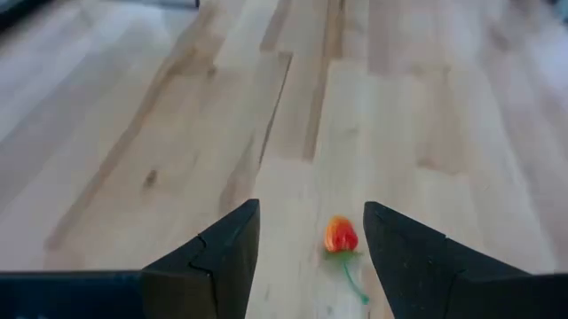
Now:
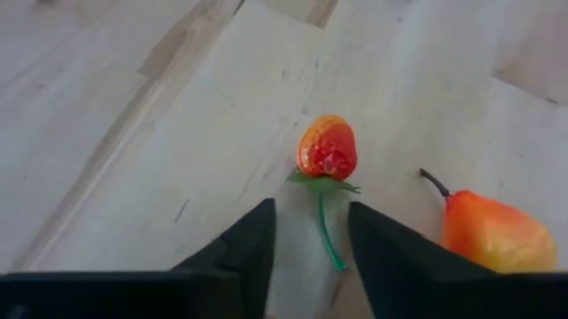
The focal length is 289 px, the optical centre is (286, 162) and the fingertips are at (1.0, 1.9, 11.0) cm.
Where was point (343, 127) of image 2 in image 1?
[345, 220]
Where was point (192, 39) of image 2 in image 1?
[240, 187]
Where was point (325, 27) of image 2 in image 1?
[313, 160]
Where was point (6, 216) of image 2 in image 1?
out of view
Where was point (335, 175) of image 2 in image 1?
[349, 248]
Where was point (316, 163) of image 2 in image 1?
[337, 245]
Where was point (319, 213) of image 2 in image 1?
[346, 273]
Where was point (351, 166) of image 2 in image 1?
[355, 240]
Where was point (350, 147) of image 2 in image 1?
[352, 230]
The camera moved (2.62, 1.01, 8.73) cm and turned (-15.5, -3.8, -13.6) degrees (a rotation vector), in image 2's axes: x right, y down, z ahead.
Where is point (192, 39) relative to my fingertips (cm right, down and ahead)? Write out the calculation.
Match in image 1: (240, 187)
Lens distortion: small
Corrected for the turn = (240, 187) rotated by (15.5, 3.8, 13.6) degrees = (264, 100)
Parallax in x = 264 - 192 = 72 px
Pixels from centre = 264 - 286 = -22 px
Depth = (focal length * move right - pixels from centre * move ahead) / parallax = (289 * 2.62 - (-22) * 8.73) / 72 = (757.18 - (-192.06)) / 72 = 949.24 / 72 = 13.2 cm
Right of the camera = (x - centre x) * depth / focal length = (192 - 286) * 13.2 / 289 = -4.3 cm
Down from the camera = (y - centre y) * depth / focal length = (39 - 162) * 13.2 / 289 = -5.6 cm
From the fingertips = (right, down, depth) - fingertips = (-4.3, -5.6, 13.2) - (1.0, 1.9, 11.0) = (-5.3, -7.5, 2.2) cm
Is that point where the fingertips would close? no
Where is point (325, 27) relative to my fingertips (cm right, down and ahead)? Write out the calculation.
Match in image 1: (313, 160)
Lens distortion: small
Corrected for the turn = (313, 160) rotated by (15.5, 3.8, 13.6) degrees = (343, 89)
Parallax in y = 89 - 27 = 62 px
Pixels from centre = 89 - 162 = -73 px
Depth = (focal length * move down - pixels from centre * move ahead) / parallax = (289 * 1.01 - (-73) * 8.73) / 62 = (291.89 - (-637.29)) / 62 = 929.18 / 62 = 15.0 cm
Right of the camera = (x - centre x) * depth / focal length = (325 - 286) * 15.0 / 289 = 2.0 cm
Down from the camera = (y - centre y) * depth / focal length = (27 - 162) * 15.0 / 289 = -7.0 cm
From the fingertips = (right, down, depth) - fingertips = (2.0, -7.0, 15.0) - (1.0, 1.9, 11.0) = (1.0, -8.9, 4.0) cm
Is that point where the fingertips would close? no
